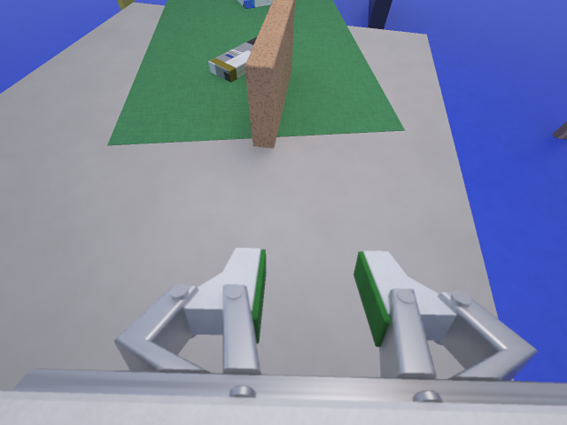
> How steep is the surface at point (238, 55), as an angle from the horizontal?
0°.
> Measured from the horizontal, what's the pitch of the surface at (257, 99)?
90°.
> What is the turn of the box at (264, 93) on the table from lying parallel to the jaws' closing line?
84°.
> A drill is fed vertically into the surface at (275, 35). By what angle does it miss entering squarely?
0°.
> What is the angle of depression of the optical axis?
57°.
